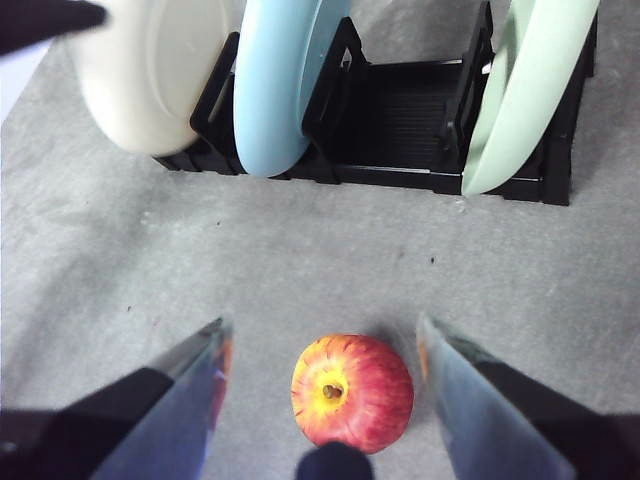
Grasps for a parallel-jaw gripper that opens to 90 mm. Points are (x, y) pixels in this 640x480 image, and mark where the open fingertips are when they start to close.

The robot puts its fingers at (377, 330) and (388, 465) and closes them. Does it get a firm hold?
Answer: Yes

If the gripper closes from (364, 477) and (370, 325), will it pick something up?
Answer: Yes

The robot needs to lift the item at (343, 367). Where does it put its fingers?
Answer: [[340, 472], [374, 323]]

